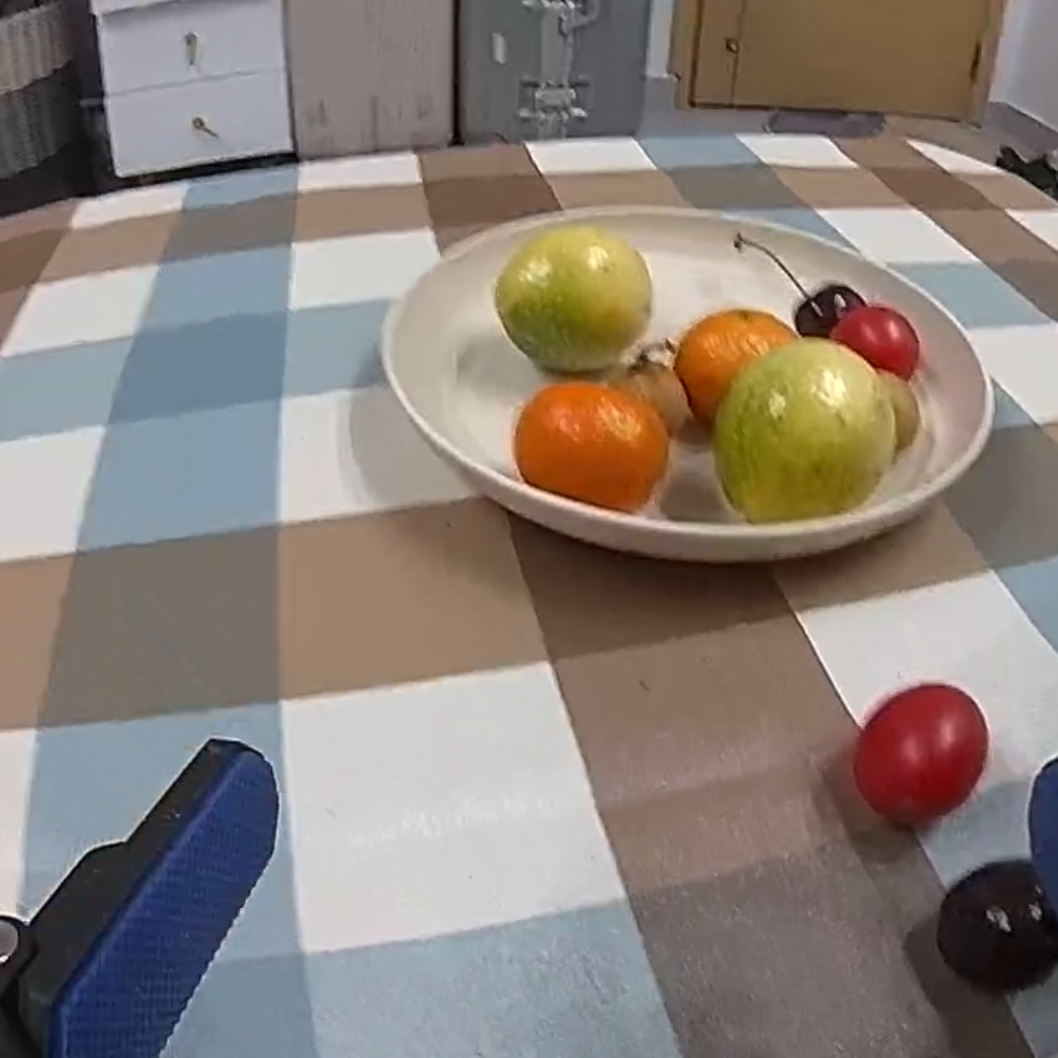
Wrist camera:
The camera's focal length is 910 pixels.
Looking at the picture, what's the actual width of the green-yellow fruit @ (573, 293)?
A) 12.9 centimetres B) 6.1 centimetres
B

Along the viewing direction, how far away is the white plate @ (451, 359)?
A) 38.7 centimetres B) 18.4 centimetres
A

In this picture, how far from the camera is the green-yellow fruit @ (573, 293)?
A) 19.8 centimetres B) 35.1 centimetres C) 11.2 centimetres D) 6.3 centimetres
B

